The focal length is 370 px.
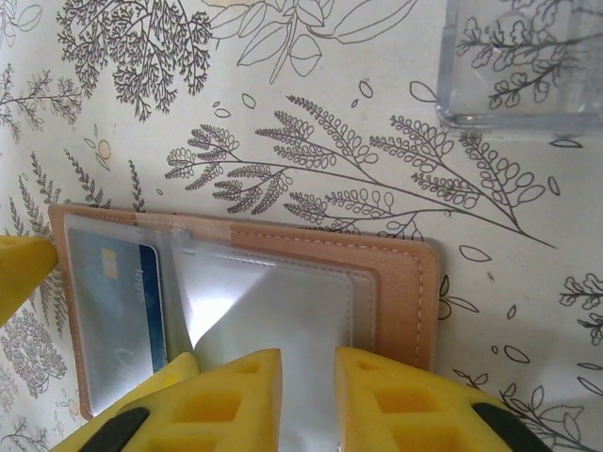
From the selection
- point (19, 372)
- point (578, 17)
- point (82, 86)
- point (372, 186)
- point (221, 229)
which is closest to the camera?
point (578, 17)

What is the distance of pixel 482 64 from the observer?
0.073m

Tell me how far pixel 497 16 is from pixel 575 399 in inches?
3.10

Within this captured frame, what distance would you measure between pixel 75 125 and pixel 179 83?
0.206 feet

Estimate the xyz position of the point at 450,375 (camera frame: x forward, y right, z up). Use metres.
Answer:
(0.087, 0.035, -0.036)

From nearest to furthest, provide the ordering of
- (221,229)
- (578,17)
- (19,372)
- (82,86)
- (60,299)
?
(578,17), (221,229), (82,86), (60,299), (19,372)

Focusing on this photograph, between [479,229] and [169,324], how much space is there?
0.105 m

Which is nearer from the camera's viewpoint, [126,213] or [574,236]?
[574,236]

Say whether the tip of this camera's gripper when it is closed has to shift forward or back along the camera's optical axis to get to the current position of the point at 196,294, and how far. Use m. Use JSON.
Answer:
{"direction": "forward", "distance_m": 0.028}

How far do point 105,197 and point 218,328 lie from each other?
0.237 ft

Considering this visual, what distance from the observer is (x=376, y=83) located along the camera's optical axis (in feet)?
0.277

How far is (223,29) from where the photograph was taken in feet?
0.338

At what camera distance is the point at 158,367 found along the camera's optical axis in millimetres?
136

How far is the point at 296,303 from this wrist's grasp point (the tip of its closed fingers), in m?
0.017

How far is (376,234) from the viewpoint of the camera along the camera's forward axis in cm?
9.1

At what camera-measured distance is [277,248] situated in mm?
103

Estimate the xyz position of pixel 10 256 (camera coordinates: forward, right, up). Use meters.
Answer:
(0.155, -0.125, -0.013)

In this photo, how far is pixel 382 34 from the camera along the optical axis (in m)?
0.082

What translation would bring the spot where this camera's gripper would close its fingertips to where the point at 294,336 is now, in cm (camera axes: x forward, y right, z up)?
(1.2, -0.4, 0.4)

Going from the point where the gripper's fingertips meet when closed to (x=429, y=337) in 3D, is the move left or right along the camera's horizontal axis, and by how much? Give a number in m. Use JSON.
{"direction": "right", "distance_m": 0.028}

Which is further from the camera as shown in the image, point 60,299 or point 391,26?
point 60,299

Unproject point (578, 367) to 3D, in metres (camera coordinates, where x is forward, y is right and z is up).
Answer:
(0.074, 0.056, -0.029)

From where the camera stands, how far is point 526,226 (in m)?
0.074

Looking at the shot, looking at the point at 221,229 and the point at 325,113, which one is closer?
the point at 325,113

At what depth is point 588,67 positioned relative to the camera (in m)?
0.065

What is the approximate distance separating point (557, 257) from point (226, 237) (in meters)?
0.084
